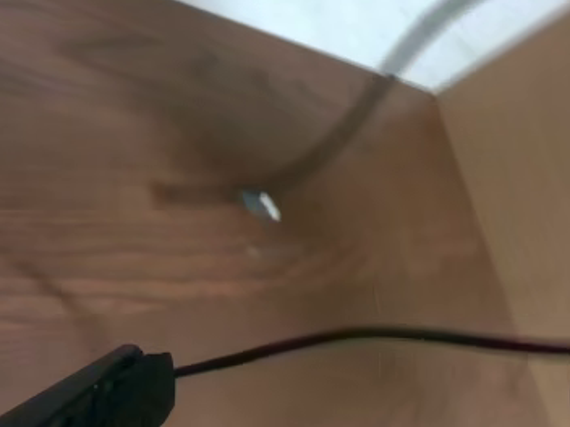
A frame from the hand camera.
**Question:** How far from the camera would you say point (269, 80) is?
Options: 0.686m | 0.364m | 0.194m | 0.103m
**Answer:** 0.686m

**Question:** camera to point (70, 346) distance pls
Options: 0.419m | 0.845m
**Answer:** 0.419m

**Question:** In three-dimensional space, how far apart are point (413, 160) and point (476, 94)?
Options: 0.420m | 0.212m | 0.836m
**Answer:** 0.212m

**Question:** Say which is more distant from the camera: point (413, 160) or point (133, 2).
Options: point (413, 160) | point (133, 2)
**Answer:** point (413, 160)

**Question:** Taking 0.4m as the threshold, is point (379, 413) beyond it from the camera?
Options: Yes | No
**Answer:** Yes

**Question:** What's the z-distance of point (476, 94) from the camera?
Options: 6.925m | 0.938m | 1.827m | 3.557m
**Answer:** 0.938m

**Question:** Judging from the image, how far is point (70, 346) from point (379, 413)?
Options: 0.202m | 0.972m | 0.341m | 0.576m
**Answer:** 0.341m

**Question:** How far away from the viewer does point (308, 49) sit?
Options: 0.411m | 0.219m | 0.772m | 1.450m
**Answer:** 0.772m

